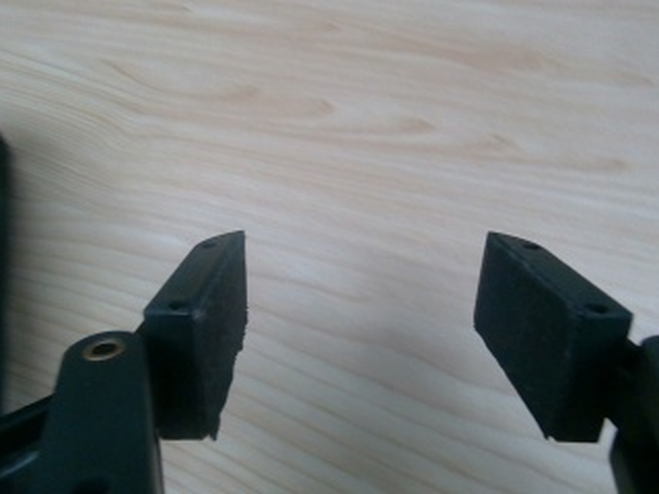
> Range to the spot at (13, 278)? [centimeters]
18.1 centimeters.
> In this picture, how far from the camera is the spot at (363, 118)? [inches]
8.6 inches.
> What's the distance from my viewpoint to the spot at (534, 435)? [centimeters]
14.2 centimeters.
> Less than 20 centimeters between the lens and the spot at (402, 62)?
No.
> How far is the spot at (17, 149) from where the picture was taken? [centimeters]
22.0 centimeters.
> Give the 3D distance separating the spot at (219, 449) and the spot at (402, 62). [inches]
8.0 inches.
